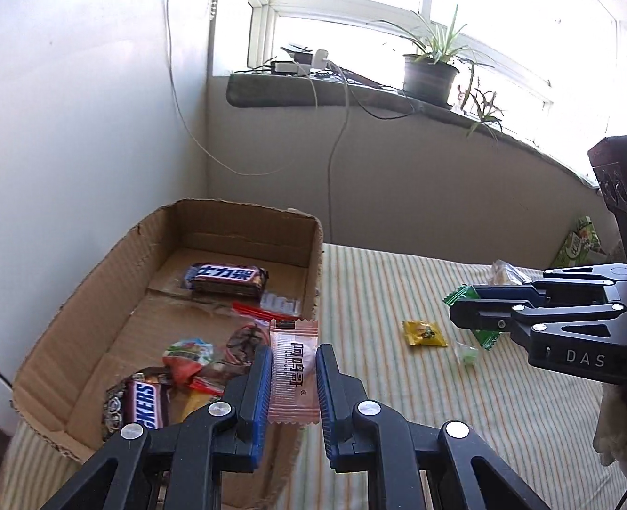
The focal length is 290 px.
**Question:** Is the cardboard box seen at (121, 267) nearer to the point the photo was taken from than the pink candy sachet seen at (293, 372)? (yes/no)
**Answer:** no

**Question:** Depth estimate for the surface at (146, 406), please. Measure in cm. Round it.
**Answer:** 14 cm

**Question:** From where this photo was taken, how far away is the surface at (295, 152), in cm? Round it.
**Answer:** 63 cm

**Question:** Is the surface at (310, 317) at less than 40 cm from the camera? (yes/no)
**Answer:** yes

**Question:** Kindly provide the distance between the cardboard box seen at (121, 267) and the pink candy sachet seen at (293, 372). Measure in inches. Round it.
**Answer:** 8 in

